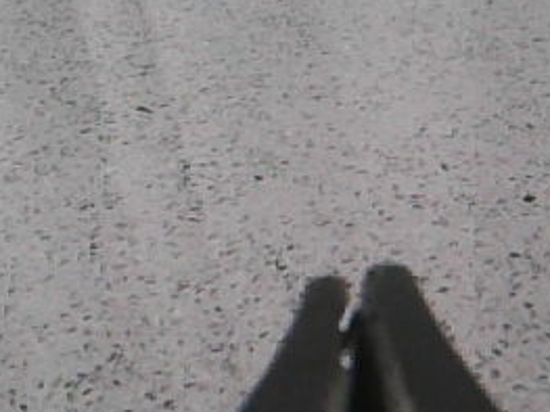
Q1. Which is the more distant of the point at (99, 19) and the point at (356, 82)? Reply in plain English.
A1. From the camera's viewpoint, the farther of the point at (99, 19) and the point at (356, 82) is the point at (99, 19).

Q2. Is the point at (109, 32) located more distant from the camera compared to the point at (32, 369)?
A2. Yes.

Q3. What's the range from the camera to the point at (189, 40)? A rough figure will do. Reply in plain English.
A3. Seen from the camera, the point at (189, 40) lies at a depth of 369 mm.

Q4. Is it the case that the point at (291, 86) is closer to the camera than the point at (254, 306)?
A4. No.

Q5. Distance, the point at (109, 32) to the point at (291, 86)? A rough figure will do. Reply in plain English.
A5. Going straight from the point at (109, 32) to the point at (291, 86) covers 84 mm.

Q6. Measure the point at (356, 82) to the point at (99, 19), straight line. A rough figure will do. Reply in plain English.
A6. The 3D distance between the point at (356, 82) and the point at (99, 19) comes to 115 mm.

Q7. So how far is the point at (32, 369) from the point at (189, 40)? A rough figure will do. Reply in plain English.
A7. Going straight from the point at (32, 369) to the point at (189, 40) covers 163 mm.

